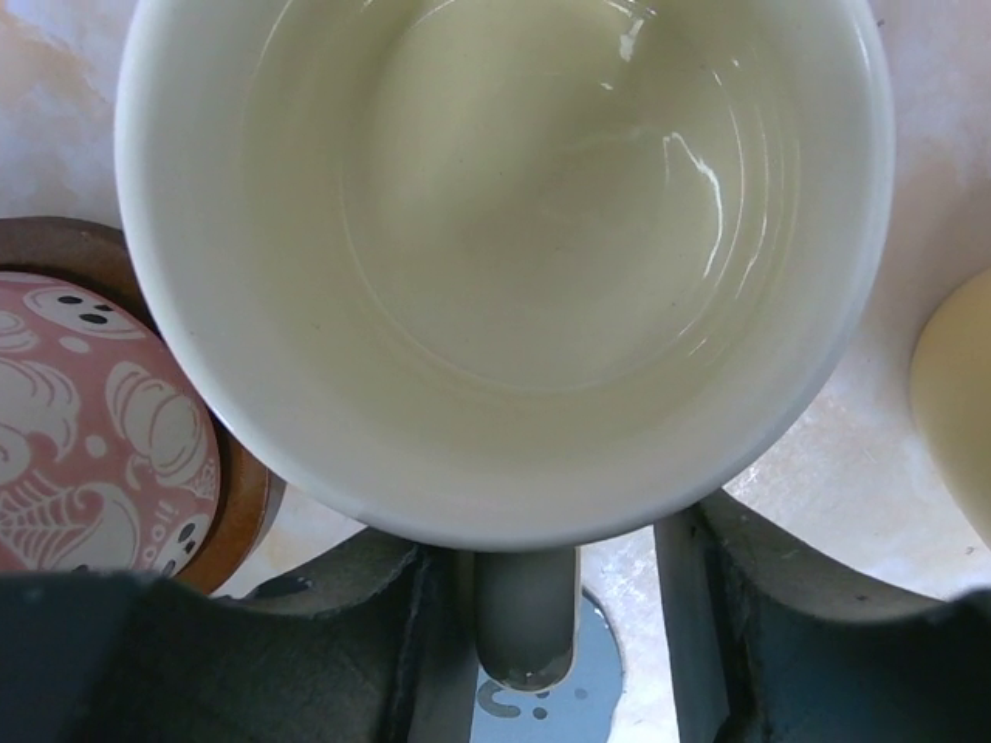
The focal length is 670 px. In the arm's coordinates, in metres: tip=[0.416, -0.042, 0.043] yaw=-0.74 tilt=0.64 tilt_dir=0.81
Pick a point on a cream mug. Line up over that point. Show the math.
Cream mug: at (486, 460)
Spot straight below the gripper: (573, 458)
Error right in the image ≈ -0.013 m
Error up in the image ≈ 0.020 m
Image right, in the arm's axes = (cos(yaw), sin(yaw)) = (cos(-0.74), sin(-0.74)) = (0.738, -0.674)
Image up, in the arm's axes = (-sin(yaw), cos(yaw)) = (0.674, 0.738)
Move = error right × image right + error up × image up = -0.013 × (0.738, -0.674) + 0.020 × (0.674, 0.738) = (0.004, 0.024) m
Goal = tip + move = (0.416, -0.042) + (0.004, 0.024) = (0.420, -0.018) m
Distance to move = √(0.004² + 0.024²) = 0.024 m
Lined up before moving (within 0.02 m)? 0.024 ≥ 0.02, so no
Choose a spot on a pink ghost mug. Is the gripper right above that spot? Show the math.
Pink ghost mug: at (62, 457)
Spot straight below the gripper: (573, 458)
Error right in the image ≈ -0.089 m
Error up in the image ≈ 0.012 m
Image right, in the arm's axes = (cos(yaw), sin(yaw)) = (cos(-0.74), sin(-0.74)) = (0.738, -0.674)
Image up, in the arm's axes = (-sin(yaw), cos(yaw)) = (0.674, 0.738)
Move = error right × image right + error up × image up = -0.089 × (0.738, -0.674) + 0.012 × (0.674, 0.738) = (-0.058, 0.069) m
Goal = tip + move = (0.416, -0.042) + (-0.058, 0.069) = (0.358, 0.027) m
Distance to move = √((-0.058)² + 0.069²) = 0.090 m
Lined up (within 0.02 m)? 0.090 ≥ 0.02, so no
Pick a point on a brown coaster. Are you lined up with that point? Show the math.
Brown coaster: at (53, 246)
Spot straight below the gripper: (573, 458)
Error right in the image ≈ -0.120 m
Error up in the image ≈ 0.046 m
Image right, in the arm's axes = (cos(yaw), sin(yaw)) = (cos(-0.74), sin(-0.74)) = (0.738, -0.674)
Image up, in the arm's axes = (-sin(yaw), cos(yaw)) = (0.674, 0.738)
Move = error right × image right + error up × image up = -0.120 × (0.738, -0.674) + 0.046 × (0.674, 0.738) = (-0.058, 0.115) m
Goal = tip + move = (0.416, -0.042) + (-0.058, 0.115) = (0.358, 0.073) m
Distance to move = √((-0.058)² + 0.115²) = 0.129 m
Lined up (within 0.02 m)? 0.129 ≥ 0.02, so no
